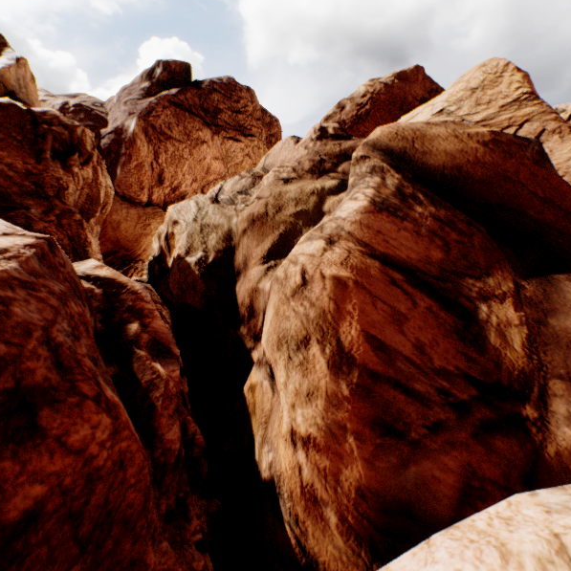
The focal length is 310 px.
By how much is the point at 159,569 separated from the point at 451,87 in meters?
48.9

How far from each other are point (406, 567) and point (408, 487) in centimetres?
160

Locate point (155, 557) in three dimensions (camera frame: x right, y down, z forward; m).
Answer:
(-1.45, 3.03, 3.46)

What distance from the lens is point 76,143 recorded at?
977 centimetres

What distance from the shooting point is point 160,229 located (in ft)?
44.1

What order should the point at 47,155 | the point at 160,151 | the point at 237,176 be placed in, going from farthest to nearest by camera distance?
the point at 160,151
the point at 237,176
the point at 47,155

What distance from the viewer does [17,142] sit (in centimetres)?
803

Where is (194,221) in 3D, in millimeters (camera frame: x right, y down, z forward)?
(-3077, -2176, 10307)

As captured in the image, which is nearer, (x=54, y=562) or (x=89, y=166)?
(x=54, y=562)

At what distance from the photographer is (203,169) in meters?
28.3

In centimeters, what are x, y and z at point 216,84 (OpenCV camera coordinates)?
(-691, -2017, 3031)

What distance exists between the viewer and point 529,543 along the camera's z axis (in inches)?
96.6

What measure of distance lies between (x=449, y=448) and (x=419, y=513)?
38.4 inches

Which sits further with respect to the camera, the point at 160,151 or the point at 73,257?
the point at 160,151

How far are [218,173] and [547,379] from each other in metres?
29.7

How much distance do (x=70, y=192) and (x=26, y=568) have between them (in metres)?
10.2

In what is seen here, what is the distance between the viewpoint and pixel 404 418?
4557mm

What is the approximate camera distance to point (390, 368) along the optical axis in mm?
4700

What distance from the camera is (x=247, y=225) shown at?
29.5 ft

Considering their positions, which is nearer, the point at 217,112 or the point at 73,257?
the point at 73,257

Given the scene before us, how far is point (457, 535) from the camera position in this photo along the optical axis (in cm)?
291

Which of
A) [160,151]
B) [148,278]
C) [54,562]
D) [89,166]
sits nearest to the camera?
[54,562]

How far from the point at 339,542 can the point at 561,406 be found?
4.04m
